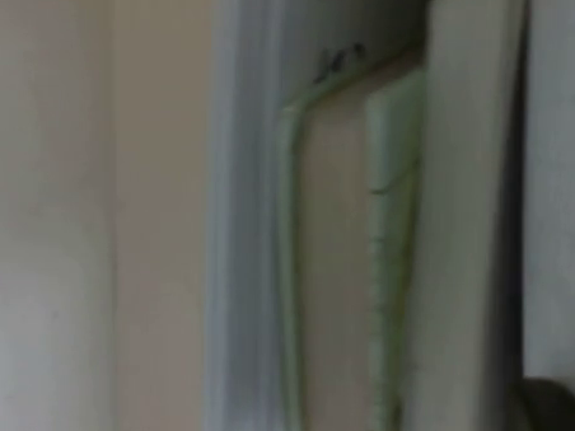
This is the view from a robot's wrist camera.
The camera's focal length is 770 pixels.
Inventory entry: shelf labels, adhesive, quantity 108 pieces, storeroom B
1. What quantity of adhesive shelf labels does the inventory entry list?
The entry lists 108 pieces.
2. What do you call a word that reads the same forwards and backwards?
A word that reads the same in both directions is called a palindrome.
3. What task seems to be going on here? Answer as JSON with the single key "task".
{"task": "reaching towards a row of upright, book-like items"}
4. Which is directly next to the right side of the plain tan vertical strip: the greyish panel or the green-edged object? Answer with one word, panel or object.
Panel
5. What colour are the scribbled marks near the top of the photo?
The scribbled marks are black.
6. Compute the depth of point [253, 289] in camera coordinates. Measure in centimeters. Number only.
14.3
